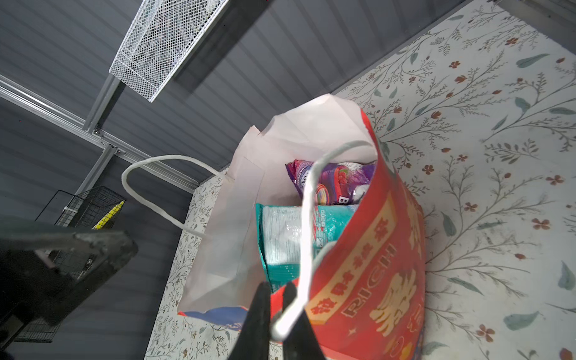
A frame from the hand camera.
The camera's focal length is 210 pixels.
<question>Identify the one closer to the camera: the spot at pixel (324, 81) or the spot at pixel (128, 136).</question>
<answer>spot at pixel (324, 81)</answer>
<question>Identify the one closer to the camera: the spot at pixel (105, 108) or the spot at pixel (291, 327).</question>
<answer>spot at pixel (291, 327)</answer>
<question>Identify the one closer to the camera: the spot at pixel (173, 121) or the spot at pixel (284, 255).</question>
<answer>spot at pixel (284, 255)</answer>
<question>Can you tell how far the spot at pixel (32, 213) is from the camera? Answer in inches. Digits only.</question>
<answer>23.2</answer>
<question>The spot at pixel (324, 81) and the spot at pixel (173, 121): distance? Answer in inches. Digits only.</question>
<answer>21.2</answer>
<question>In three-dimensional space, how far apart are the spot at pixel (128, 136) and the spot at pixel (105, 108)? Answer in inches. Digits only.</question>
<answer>5.2</answer>
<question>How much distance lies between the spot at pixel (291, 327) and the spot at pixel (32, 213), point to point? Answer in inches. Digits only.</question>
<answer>36.0</answer>
